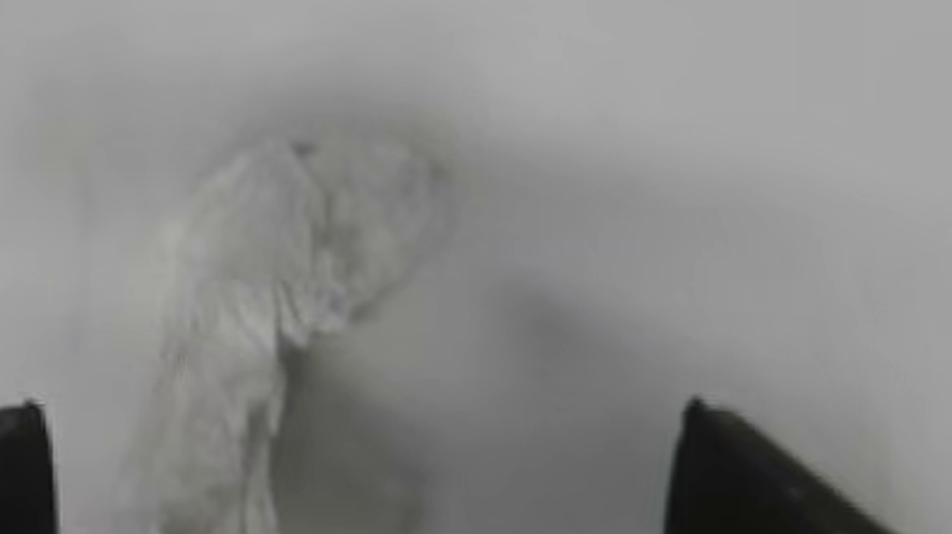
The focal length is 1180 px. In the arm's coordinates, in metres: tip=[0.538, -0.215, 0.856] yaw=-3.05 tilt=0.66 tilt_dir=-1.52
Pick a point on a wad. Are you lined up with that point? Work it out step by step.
Wad: pixel (268, 422)
Where the gripper would land if it went straight down: (326, 514)
Offset right in the picture ≈ -0.011 m
Offset up in the picture ≈ 0.017 m
Picture right, in the arm's axes = (cos(yaw), sin(yaw)) = (cos(-3.05), sin(-3.05)) = (-0.996, -0.091)
Picture up, in the arm's axes = (-sin(yaw), cos(yaw)) = (0.091, -0.996)
Move = offset right * picture right + offset up * picture up = -0.011 * (-0.996, -0.091) + 0.017 * (0.091, -0.996) = (0.013, -0.016) m
New position = tip + move = (0.538, -0.215) + (0.013, -0.016) = (0.551, -0.231) m
Distance to move = sqrt(0.013^2 + (-0.016)^2) = 0.021 m
Lined up (within 0.02 m)? 0.021 >= 0.02, so no
